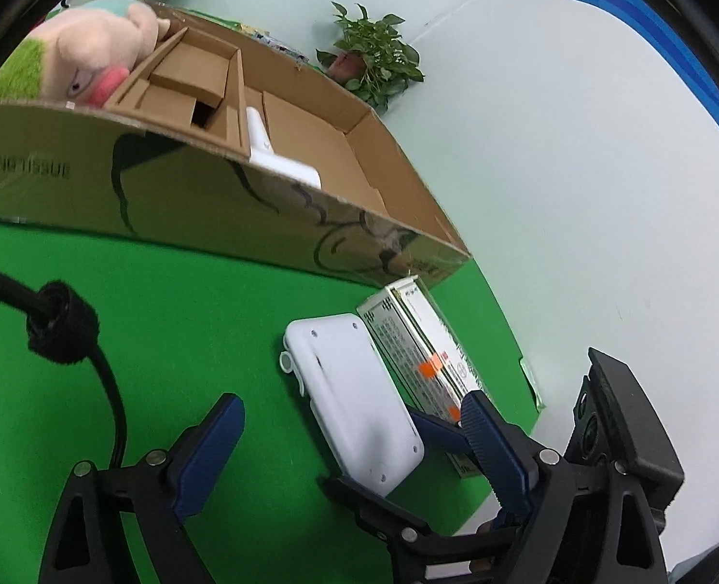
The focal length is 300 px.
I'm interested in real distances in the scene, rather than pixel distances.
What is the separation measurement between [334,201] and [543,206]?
2.068ft

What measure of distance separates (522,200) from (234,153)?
69.1 centimetres

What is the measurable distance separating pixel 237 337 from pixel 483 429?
0.414 feet

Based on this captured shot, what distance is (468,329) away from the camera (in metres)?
0.396

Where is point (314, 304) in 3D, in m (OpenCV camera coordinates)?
(-0.031, 0.009, 0.206)

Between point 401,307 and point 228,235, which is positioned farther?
point 401,307

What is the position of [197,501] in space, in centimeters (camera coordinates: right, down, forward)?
(-4.6, 5.9, 5.9)

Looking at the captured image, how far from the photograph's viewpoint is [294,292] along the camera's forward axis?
197 mm

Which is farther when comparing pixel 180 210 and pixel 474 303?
pixel 474 303

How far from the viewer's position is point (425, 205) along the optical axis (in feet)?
1.119

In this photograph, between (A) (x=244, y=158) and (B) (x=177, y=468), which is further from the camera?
(A) (x=244, y=158)

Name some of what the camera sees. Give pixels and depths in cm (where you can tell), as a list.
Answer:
- carton [424, 354]: 20.6 cm
- black cable [116, 402]

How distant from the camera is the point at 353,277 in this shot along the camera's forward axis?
0.799 ft

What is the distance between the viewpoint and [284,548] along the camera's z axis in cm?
9.6

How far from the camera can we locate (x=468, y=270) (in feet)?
1.905

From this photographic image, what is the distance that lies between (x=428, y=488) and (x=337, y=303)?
158 mm

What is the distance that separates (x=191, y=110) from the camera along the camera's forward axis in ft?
0.528

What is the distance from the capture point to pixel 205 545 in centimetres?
7.5
